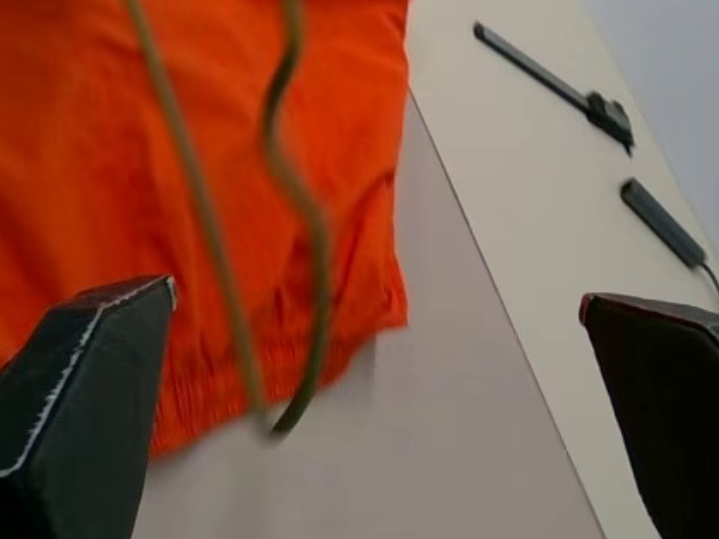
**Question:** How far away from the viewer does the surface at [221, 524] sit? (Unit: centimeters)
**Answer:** 26.4

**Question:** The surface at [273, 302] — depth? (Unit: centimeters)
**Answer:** 29.2

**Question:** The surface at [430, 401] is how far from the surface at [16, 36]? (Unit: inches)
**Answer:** 10.1

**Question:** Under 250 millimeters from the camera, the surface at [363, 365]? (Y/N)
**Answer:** N.

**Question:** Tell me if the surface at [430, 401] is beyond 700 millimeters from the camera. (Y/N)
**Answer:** N.

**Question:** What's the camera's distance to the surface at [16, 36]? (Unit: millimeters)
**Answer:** 278

